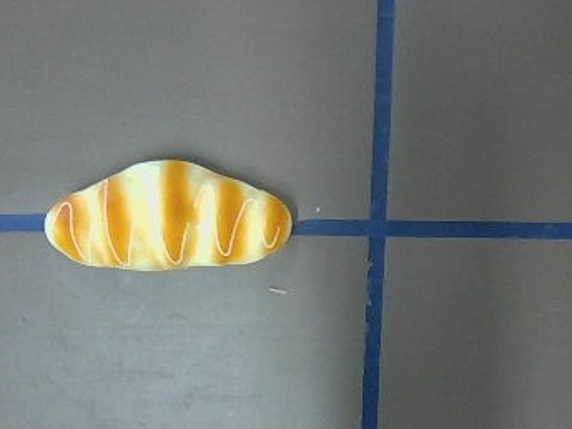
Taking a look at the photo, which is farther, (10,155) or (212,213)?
(10,155)

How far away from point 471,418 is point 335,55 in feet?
0.754

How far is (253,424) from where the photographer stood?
18.42 inches

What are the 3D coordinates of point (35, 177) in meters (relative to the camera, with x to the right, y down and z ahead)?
(-0.144, -0.021, 0.459)

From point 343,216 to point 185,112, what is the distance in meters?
0.108

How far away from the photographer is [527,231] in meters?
0.450

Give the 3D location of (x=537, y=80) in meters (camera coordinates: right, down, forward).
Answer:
(0.143, -0.076, 0.442)

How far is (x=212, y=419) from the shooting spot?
46.9cm

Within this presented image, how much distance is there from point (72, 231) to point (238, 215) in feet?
0.302

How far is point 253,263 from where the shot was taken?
45.9 cm

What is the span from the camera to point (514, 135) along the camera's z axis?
17.55 inches

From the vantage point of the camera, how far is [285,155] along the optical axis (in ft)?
1.484

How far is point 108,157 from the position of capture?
0.457 meters

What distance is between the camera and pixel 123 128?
45.5 centimetres

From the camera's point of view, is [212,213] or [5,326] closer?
[212,213]

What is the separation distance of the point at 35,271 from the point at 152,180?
9.8 centimetres

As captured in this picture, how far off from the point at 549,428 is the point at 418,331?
0.101m

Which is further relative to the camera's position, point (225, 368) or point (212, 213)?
point (225, 368)

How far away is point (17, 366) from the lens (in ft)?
1.543

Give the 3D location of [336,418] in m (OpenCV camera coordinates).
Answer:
(0.031, 0.124, 0.465)

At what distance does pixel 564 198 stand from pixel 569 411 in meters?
0.130
